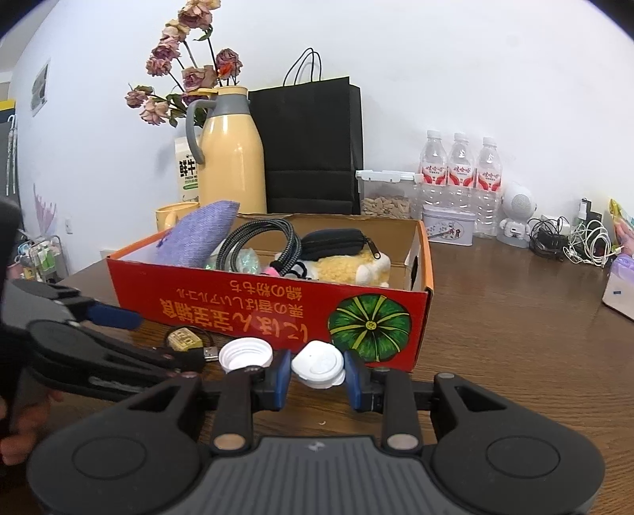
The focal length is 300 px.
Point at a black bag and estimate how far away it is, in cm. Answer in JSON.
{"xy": [309, 126], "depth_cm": 55.4}
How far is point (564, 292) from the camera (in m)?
0.326
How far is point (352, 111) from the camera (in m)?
0.513
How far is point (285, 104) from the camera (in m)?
0.557
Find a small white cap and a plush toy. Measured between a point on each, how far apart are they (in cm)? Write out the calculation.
Small white cap: pixel (241, 353), depth ≈ 21.3 cm
Plush toy: pixel (361, 269), depth ≈ 25.8 cm
Gap across the image ≈ 11.7 cm
Depth gap = 25.8 − 21.3 = 4.5 cm
Total distance = √(gap across the image² + depth gap²) = √(11.7² + 4.5²) = 12.5 cm
